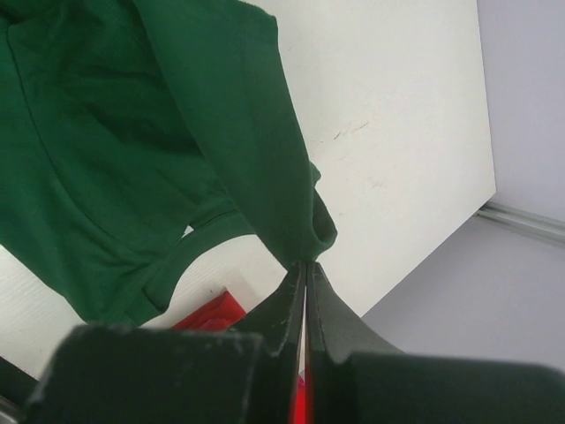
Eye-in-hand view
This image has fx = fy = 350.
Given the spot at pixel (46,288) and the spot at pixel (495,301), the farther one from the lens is the spot at pixel (495,301).
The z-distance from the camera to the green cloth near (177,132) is 33.1 cm.
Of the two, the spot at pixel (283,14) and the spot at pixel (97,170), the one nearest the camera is the spot at pixel (97,170).
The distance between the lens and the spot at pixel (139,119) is 31.1 cm.
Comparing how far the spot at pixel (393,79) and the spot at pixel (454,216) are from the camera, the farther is the spot at pixel (454,216).
